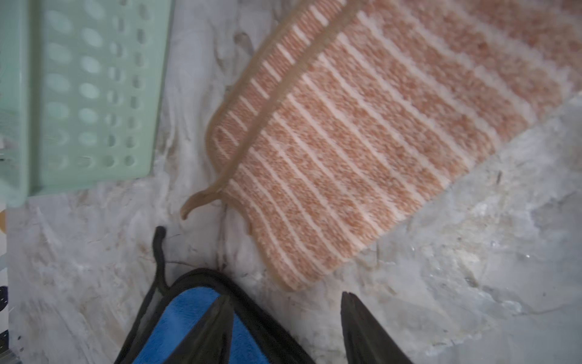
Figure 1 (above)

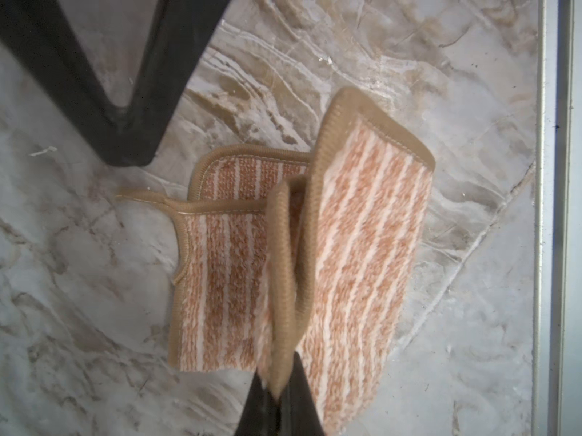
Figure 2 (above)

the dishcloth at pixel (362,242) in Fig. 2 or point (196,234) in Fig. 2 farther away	Point (196,234) in Fig. 2.
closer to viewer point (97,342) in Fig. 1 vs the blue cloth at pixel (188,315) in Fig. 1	The blue cloth at pixel (188,315) in Fig. 1.
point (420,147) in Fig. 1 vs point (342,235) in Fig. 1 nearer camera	Point (420,147) in Fig. 1.
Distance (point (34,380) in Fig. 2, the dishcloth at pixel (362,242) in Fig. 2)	224 mm.
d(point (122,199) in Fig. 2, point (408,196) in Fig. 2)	167 mm.
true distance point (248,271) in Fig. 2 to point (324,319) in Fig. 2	51 mm.
